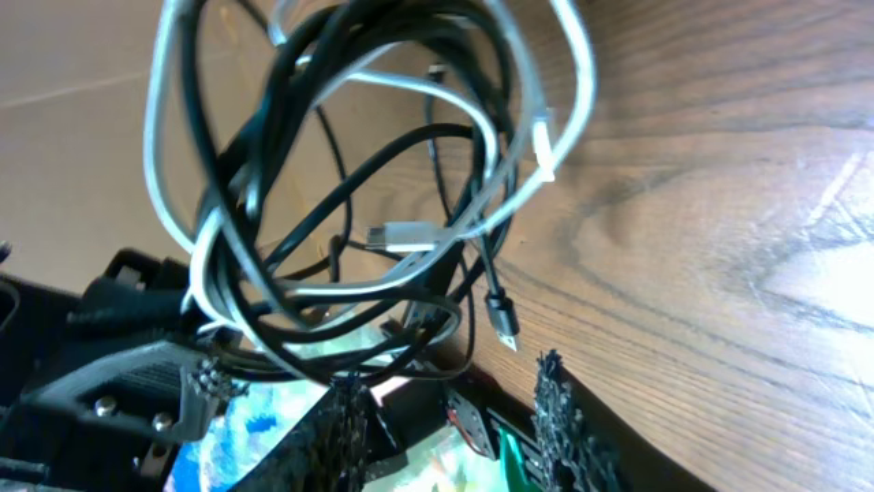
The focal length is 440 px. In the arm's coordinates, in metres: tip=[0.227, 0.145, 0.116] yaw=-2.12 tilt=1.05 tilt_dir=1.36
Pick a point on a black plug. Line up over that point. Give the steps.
Black plug: at (499, 302)
Spot straight below the gripper: (770, 215)
Error right in the picture ≈ -0.055 m
Error up in the picture ≈ -0.058 m
Picture right, in the arm's axes = (cos(yaw), sin(yaw)) = (cos(-2.12), sin(-2.12)) = (-0.522, -0.853)
Picture up, in the arm's axes = (-sin(yaw), cos(yaw)) = (0.853, -0.522)
Move = error right × picture right + error up × picture up = -0.055 × (-0.522, -0.853) + (-0.058) × (0.853, -0.522) = (-0.021, 0.077) m
New position = tip + move = (0.227, 0.145) + (-0.021, 0.077) = (0.206, 0.222) m
Length of the move = √((-0.021)² + 0.077²) = 0.080 m
Lined up before the move (within 0.02 m)? 0.080 ≥ 0.02, so no
